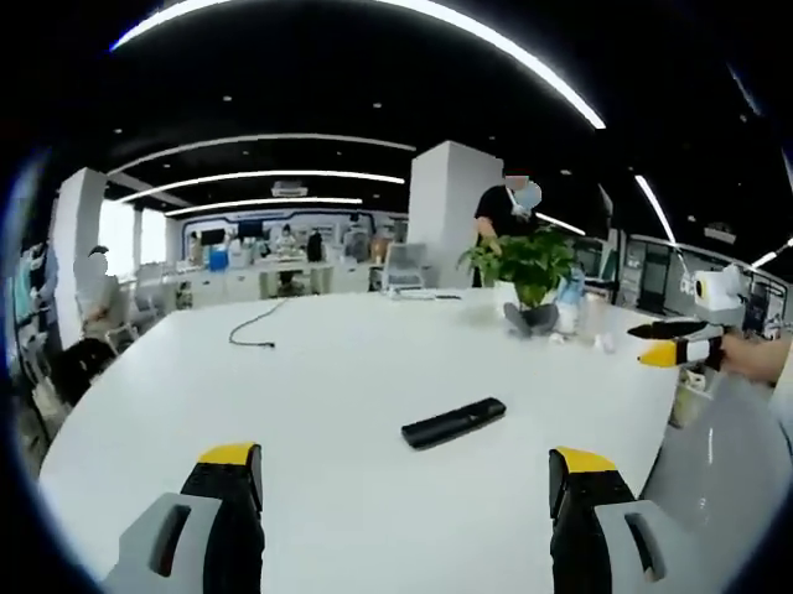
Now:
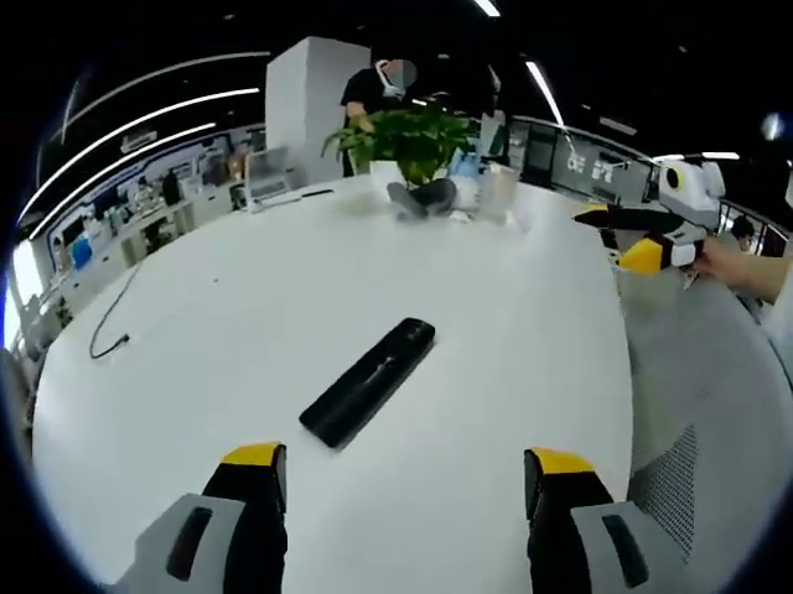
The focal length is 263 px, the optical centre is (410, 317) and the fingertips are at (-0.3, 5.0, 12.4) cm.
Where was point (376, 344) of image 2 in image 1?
[465, 406]
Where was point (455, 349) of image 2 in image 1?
[519, 423]
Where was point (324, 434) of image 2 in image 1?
[414, 439]
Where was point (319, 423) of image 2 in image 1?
[413, 433]
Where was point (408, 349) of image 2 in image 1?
[486, 414]
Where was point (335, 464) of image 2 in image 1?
[414, 460]
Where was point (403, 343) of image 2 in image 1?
[484, 410]
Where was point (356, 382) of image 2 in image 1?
[445, 421]
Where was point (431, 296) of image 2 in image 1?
[514, 388]
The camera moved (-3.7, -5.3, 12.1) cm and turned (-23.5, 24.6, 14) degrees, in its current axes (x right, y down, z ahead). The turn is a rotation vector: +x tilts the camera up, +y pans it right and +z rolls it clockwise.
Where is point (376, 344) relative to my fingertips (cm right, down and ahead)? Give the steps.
Same point in image 1: (465, 406)
Lens distortion: too large to triangulate
Depth by eye ≈ 24.0 cm
Right of the camera = (x − centre x) × depth ÷ focal length = (376 − 410) × 24.0 ÷ 263 = -3.1 cm
Down from the camera = (y − centre y) × depth ÷ focal length = (344 − 317) × 24.0 ÷ 263 = 2.5 cm
From the fingertips = (right, down, depth) − fingertips = (-3.1, 2.5, 24.0) − (-0.3, 5.0, 12.4) = (-2.8, -2.5, 11.6) cm
Between the fingers? no
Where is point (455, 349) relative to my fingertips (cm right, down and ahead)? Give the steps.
Same point in image 1: (519, 423)
Lens distortion: too large to triangulate
Depth by eye ≈ 25.3 cm
Right of the camera = (x − centre x) × depth ÷ focal length = (455 − 410) × 25.3 ÷ 263 = 4.3 cm
Down from the camera = (y − centre y) × depth ÷ focal length = (349 − 317) × 25.3 ÷ 263 = 3.1 cm
From the fingertips = (right, down, depth) − fingertips = (4.3, 3.1, 25.3) − (-0.3, 5.0, 12.4) = (4.6, -1.9, 12.9) cm
Between the fingers? no
